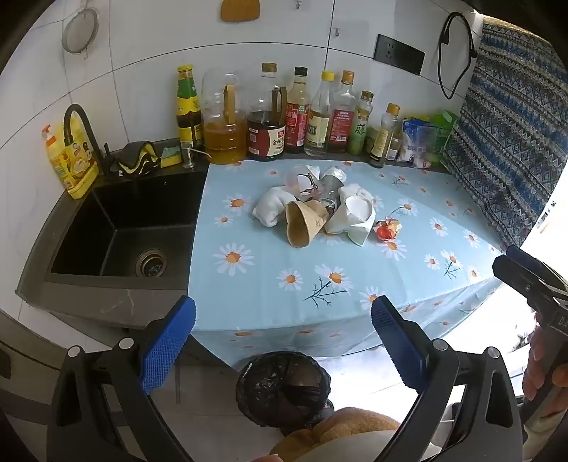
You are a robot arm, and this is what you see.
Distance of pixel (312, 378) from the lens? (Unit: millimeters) About 557 millimeters.
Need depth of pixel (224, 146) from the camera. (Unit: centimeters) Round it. About 51 centimeters.
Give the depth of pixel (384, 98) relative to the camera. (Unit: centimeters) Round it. About 53 centimeters.
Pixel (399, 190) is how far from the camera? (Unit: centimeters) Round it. About 53 centimeters.
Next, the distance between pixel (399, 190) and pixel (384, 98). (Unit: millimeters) About 298 millimeters.
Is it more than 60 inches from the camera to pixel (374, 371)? No.
